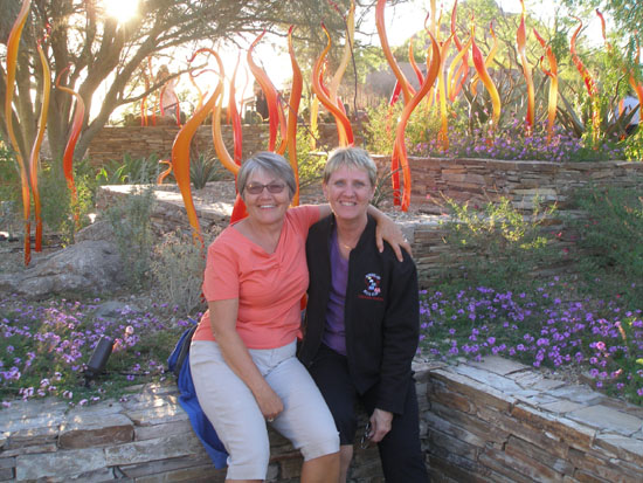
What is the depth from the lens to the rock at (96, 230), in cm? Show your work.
Edges: (74, 234), (113, 232)
Real span across the line of sight ≈ 33.4 cm
Span in the image = √((113 - 74)² + (234 - 232)²) = 39 px
Focal length ≈ 660 px
Distance = focal length × real span / span in the image = 660 × 33.4 / 39 = 565.2 cm
